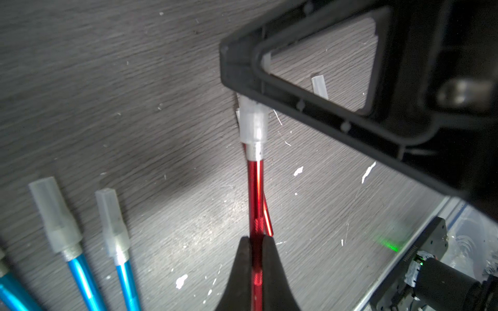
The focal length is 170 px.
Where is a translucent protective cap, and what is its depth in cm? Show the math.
Location: (115, 231)
Edges: (104, 188), (120, 253)
Size in the image = sqrt((120 - 104)**2 + (253 - 188)**2) = 67 px
Physical size ~ 4.1 cm
Distance from the camera = focal length * physical size / size in the image = 170 * 4.1 / 67 = 10.4 cm
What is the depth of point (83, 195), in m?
0.110
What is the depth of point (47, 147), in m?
0.101
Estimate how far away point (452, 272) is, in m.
0.239
